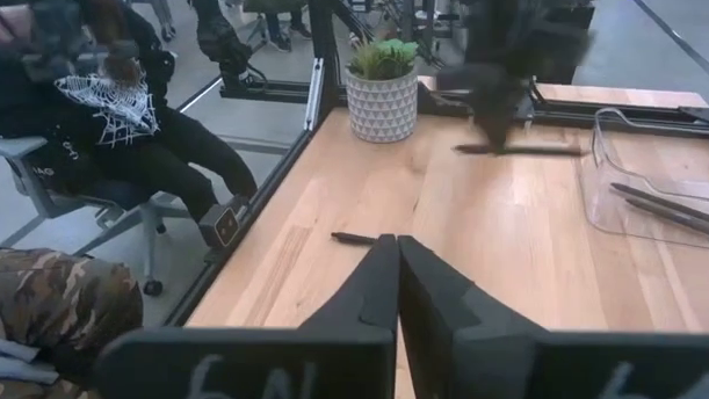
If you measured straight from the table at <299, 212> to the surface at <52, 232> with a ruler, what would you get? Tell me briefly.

1.89 metres

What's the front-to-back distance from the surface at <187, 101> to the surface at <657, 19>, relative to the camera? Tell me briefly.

0.67 metres farther.

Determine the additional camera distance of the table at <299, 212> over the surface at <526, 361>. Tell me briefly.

Around 0.54 metres deeper.

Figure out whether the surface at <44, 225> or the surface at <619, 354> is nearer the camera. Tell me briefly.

That would be the surface at <619, 354>.

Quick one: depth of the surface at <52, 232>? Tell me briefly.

Looks like 1.84 metres.

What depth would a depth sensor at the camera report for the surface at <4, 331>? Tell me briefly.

About 0.64 metres.

